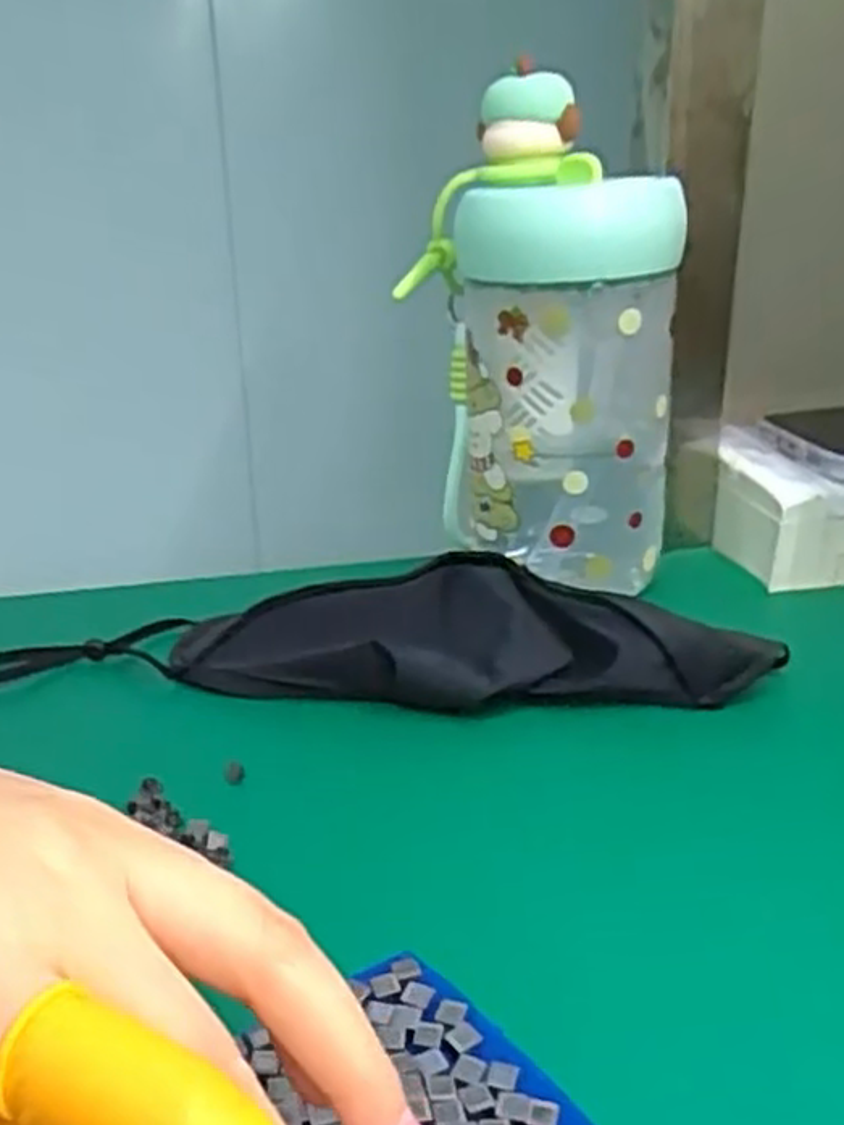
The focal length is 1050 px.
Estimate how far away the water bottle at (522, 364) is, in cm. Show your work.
Edges: (556, 71), (515, 559)
Physical span ≈ 20.0 cm
Span in the image = √((556 − 515)² + (559 − 71)²) = 490 px
Distance from the camera = focal length × physical span ÷ span in the image = 1050 × 20.0 ÷ 490 = 42.9 cm
